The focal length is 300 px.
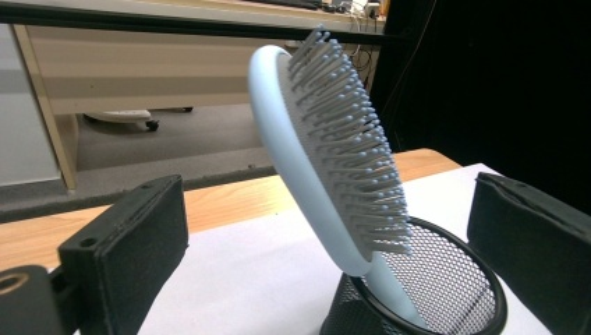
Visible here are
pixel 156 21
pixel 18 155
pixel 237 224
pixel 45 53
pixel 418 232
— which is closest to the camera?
pixel 418 232

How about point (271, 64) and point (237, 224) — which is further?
point (237, 224)

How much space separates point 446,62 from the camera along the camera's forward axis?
1.267 m

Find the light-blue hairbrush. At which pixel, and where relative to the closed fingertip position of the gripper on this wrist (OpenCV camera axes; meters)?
(328, 150), offset (0.002, -0.013, -0.001)

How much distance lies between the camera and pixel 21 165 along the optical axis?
108.4 centimetres

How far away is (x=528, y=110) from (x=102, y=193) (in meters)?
1.653

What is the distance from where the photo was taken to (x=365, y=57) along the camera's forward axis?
5.178ft

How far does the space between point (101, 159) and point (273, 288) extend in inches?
58.24

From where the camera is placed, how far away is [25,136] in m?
1.040

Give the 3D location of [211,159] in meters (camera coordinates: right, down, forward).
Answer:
(-0.430, -0.035, 1.554)

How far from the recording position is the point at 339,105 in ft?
0.358

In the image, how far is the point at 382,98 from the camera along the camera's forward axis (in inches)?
54.79

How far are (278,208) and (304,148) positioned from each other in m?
0.275

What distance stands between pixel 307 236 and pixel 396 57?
119.3cm

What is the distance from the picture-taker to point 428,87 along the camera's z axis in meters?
1.319

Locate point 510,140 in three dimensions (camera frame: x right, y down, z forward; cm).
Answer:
(81.1, -9.9, 112.3)

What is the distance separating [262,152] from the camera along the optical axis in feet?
5.526

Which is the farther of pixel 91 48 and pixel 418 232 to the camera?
pixel 91 48
